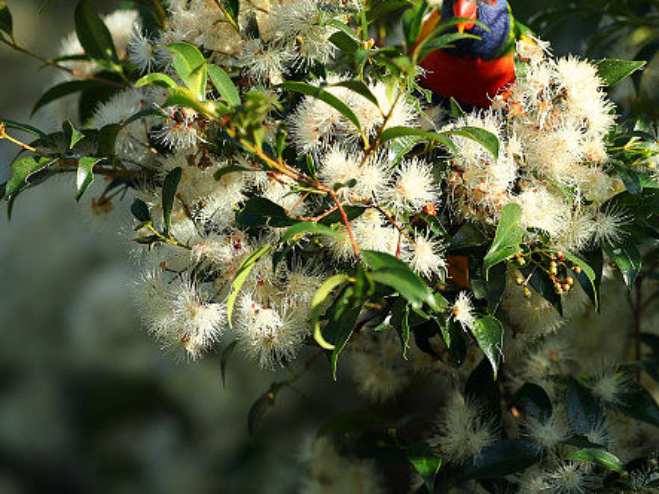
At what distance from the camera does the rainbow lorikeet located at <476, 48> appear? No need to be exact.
I'd estimate 104 centimeters.
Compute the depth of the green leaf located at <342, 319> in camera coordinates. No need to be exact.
I'd estimate 94 centimeters.
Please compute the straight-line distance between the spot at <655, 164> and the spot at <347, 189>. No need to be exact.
Estimated: 24 centimeters.
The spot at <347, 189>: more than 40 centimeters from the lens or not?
Yes.
